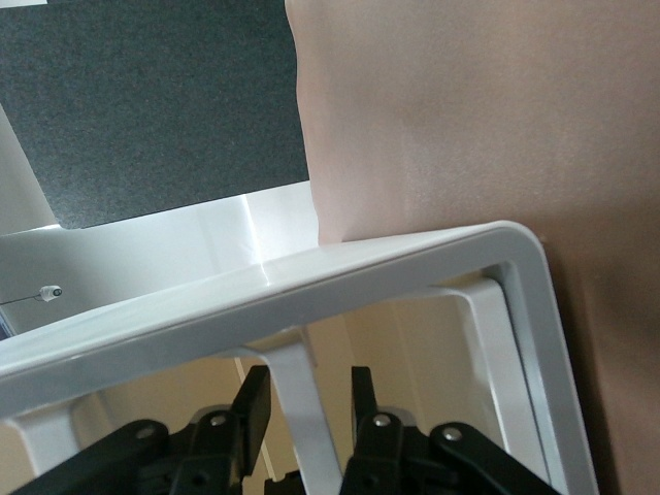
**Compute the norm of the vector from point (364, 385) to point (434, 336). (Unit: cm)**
Close to 4.7 centimetres.

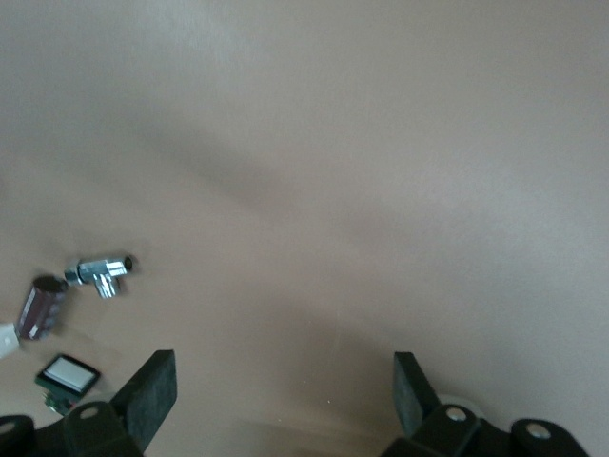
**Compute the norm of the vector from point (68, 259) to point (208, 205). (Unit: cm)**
Close to 15.7 centimetres.

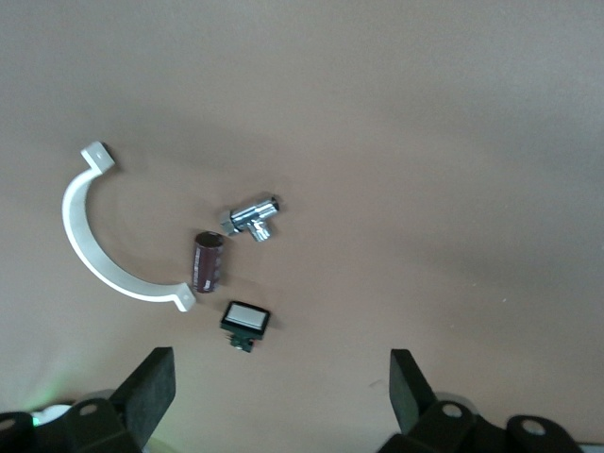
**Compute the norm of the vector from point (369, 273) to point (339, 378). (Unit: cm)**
Close to 16.4 centimetres.

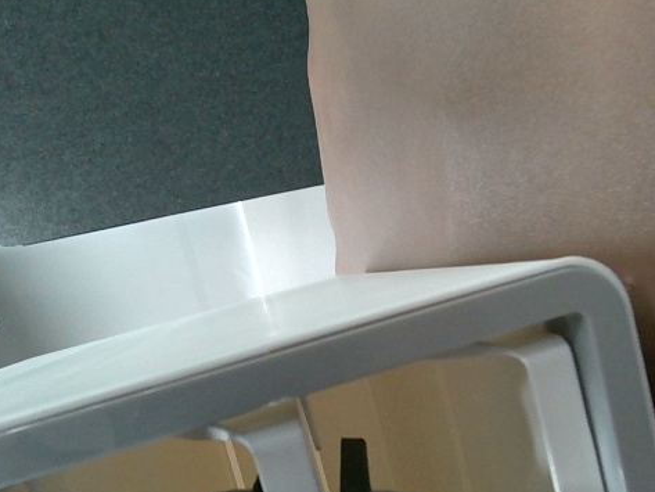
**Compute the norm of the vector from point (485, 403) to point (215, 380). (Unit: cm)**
Close to 9.2 centimetres.

